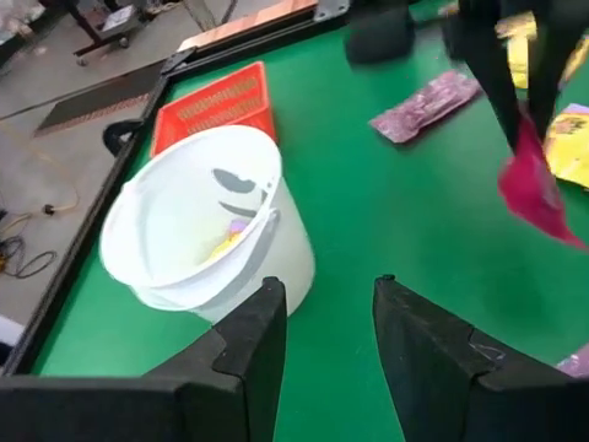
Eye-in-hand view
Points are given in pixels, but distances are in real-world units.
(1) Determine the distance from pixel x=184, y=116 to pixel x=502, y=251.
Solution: roughly 425 mm
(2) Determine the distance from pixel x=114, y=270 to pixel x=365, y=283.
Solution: roughly 185 mm
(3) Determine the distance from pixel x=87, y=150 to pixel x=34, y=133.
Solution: roughly 1054 mm
